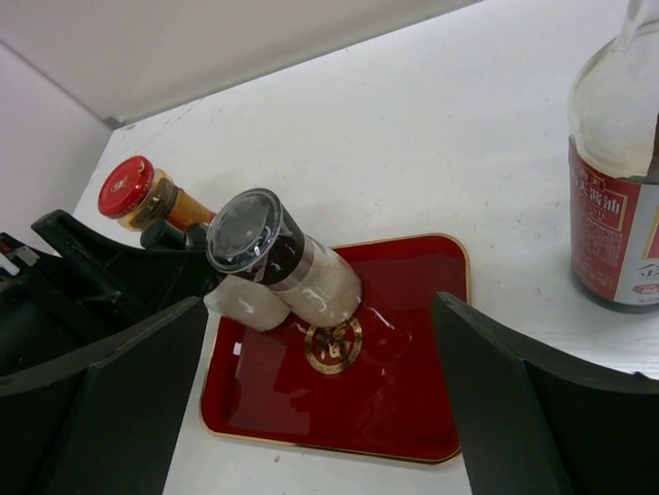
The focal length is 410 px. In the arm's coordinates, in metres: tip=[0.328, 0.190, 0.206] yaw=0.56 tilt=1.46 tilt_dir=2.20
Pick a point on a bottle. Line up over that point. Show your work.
Bottle: pixel (614, 98)
Going straight down, the gripper lands at: (449, 400)
Gap right in the image ≈ 0.113 m
Gap up in the image ≈ 0.053 m
Image right, in the arm's axes = (cos(yaw), sin(yaw)) = (cos(0.56), sin(0.56)) = (0.847, 0.531)
Image up, in the arm's axes = (-sin(yaw), cos(yaw)) = (-0.531, 0.847)
Move = gap right × image right + gap up × image up = 0.113 × (0.847, 0.531) + 0.053 × (-0.531, 0.847) = (0.068, 0.105) m
New position = tip + move = (0.328, 0.190) + (0.068, 0.105) = (0.396, 0.295) m
Distance to move = √(0.068² + 0.105²) = 0.125 m
Already lined up (within 0.02 m)? 0.125 ≥ 0.02, so no
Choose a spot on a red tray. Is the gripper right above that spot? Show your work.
Red tray: pixel (357, 386)
Going straight down, the gripper lands at: (449, 400)
Gap right in the image ≈ -0.070 m
Gap up in the image ≈ 0.019 m
Image right, in the arm's axes = (cos(yaw), sin(yaw)) = (cos(0.56), sin(0.56)) = (0.847, 0.531)
Image up, in the arm's axes = (-sin(yaw), cos(yaw)) = (-0.531, 0.847)
Move = gap right × image right + gap up × image up = -0.070 × (0.847, 0.531) + 0.019 × (-0.531, 0.847) = (-0.069, -0.021) m
New position = tip + move = (0.328, 0.190) + (-0.069, -0.021) = (0.259, 0.169) m
Distance to move = √((-0.069)² + (-0.021)²) = 0.072 m
Lined up (within 0.02 m)? 0.072 ≥ 0.02, so no
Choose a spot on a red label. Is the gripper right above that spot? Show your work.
Red label: pixel (602, 203)
Going straight down, the gripper lands at: (449, 400)
Gap right in the image ≈ 0.107 m
Gap up in the image ≈ 0.043 m
Image right, in the arm's axes = (cos(yaw), sin(yaw)) = (cos(0.56), sin(0.56)) = (0.847, 0.531)
Image up, in the arm's axes = (-sin(yaw), cos(yaw)) = (-0.531, 0.847)
Move = gap right × image right + gap up × image up = 0.107 × (0.847, 0.531) + 0.043 × (-0.531, 0.847) = (0.068, 0.093) m
New position = tip + move = (0.328, 0.190) + (0.068, 0.093) = (0.396, 0.283) m
Distance to move = √(0.068² + 0.093²) = 0.115 m
Lined up (within 0.02 m)? 0.115 ≥ 0.02, so no
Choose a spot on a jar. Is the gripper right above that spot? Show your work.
Jar: pixel (138, 195)
Going straight down, the gripper lands at: (449, 400)
Gap right in the image ≈ -0.212 m
Gap up in the image ≈ 0.172 m
Image right, in the arm's axes = (cos(yaw), sin(yaw)) = (cos(0.56), sin(0.56)) = (0.847, 0.531)
Image up, in the arm's axes = (-sin(yaw), cos(yaw)) = (-0.531, 0.847)
Move = gap right × image right + gap up × image up = -0.212 × (0.847, 0.531) + 0.172 × (-0.531, 0.847) = (-0.271, 0.033) m
New position = tip + move = (0.328, 0.190) + (-0.271, 0.033) = (0.057, 0.223) m
Distance to move = √((-0.271)² + 0.033²) = 0.273 m
Lined up (within 0.02 m)? 0.273 ≥ 0.02, so no
